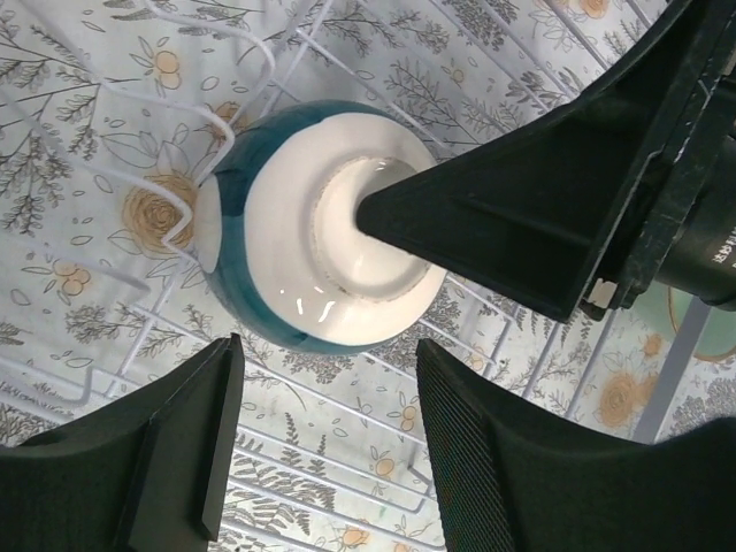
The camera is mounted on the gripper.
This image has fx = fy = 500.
From the lens, the spot at pixel x=457, y=416 is about 0.10 m away.
Of the spot at pixel x=653, y=492 and the spot at pixel x=489, y=179, the one nearer the lens is the spot at pixel x=653, y=492.
Measured from the camera, the spot at pixel x=336, y=514 is 0.30 m away.
